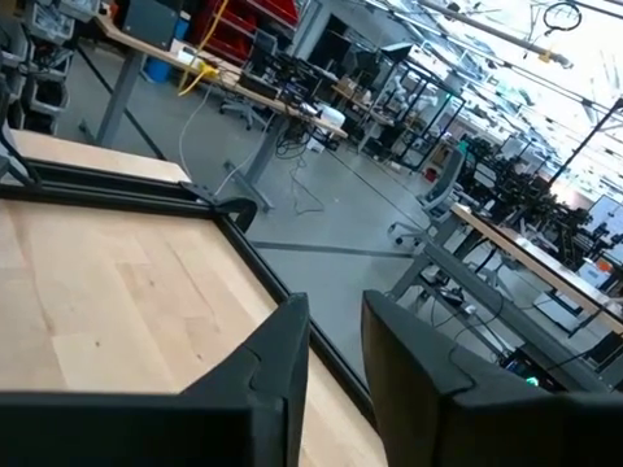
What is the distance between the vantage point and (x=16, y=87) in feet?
5.680

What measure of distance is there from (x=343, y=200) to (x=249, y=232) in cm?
194.7

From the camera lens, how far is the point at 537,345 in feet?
7.195

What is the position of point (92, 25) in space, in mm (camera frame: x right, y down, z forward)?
(-1046, -995, 1915)

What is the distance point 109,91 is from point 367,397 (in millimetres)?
3541

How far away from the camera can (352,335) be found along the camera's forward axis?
2321 millimetres

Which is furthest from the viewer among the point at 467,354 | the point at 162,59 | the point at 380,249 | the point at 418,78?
the point at 418,78

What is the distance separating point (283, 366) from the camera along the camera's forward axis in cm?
6.4

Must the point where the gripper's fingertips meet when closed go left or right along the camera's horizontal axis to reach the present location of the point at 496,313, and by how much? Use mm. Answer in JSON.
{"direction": "right", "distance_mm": 1061}

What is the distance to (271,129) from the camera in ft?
10.107

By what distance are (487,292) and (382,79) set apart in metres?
3.436

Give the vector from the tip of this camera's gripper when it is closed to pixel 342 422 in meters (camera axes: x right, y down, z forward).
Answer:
(0.029, 0.193, 0.355)

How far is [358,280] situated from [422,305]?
48.9 cm

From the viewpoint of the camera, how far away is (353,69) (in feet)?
16.886

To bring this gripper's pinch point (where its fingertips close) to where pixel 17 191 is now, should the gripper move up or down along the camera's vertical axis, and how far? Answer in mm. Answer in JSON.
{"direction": "up", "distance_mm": 68}

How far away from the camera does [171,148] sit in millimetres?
3040

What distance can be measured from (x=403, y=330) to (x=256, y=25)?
5129mm

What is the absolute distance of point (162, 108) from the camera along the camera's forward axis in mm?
3708

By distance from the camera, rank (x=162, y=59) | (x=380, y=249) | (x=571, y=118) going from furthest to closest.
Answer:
(x=571, y=118)
(x=380, y=249)
(x=162, y=59)

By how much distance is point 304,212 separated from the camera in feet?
11.671

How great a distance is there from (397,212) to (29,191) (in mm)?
4713

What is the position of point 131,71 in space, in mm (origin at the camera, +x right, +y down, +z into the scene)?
(-987, -885, 2215)

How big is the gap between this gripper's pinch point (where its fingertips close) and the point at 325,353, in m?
0.448

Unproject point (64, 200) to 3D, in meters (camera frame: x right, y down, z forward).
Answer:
(-0.313, -0.042, 0.506)

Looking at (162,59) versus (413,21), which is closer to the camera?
(162,59)

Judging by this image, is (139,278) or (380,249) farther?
(380,249)

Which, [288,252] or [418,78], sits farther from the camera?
[418,78]
